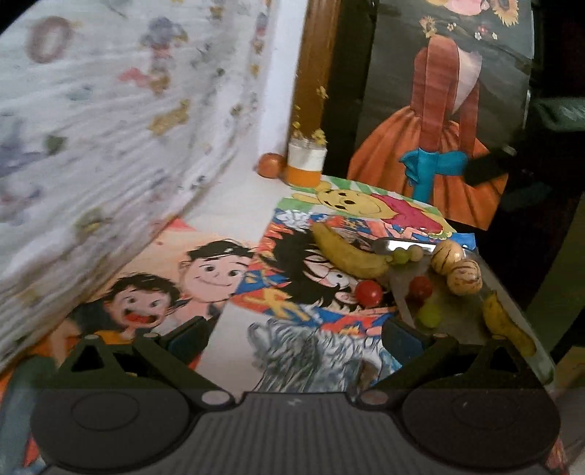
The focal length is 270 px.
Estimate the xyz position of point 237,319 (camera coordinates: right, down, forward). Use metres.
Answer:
(-0.051, 0.058, 0.230)

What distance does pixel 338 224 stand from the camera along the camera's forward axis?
0.443 metres

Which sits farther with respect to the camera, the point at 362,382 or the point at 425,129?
the point at 425,129

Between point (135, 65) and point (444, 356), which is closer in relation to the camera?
point (444, 356)

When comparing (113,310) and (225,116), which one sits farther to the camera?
(225,116)

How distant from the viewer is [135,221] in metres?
0.239

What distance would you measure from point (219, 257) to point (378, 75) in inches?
29.69

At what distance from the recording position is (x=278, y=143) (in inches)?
25.53

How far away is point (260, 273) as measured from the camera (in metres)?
0.304

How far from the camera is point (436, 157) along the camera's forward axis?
2.550ft

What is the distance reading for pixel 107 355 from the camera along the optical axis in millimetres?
68

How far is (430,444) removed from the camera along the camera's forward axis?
0.039m

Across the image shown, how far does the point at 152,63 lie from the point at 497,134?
100.5 centimetres

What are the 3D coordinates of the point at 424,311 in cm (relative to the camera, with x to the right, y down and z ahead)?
(14.0, 6.3, 26.5)

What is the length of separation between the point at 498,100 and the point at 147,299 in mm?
1085

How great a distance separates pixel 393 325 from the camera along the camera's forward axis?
121mm

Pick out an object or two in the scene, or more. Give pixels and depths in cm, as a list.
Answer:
- tray (464, 322): 27.5 cm
- soft banana (347, 252): 32.2 cm

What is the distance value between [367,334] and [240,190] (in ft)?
1.267
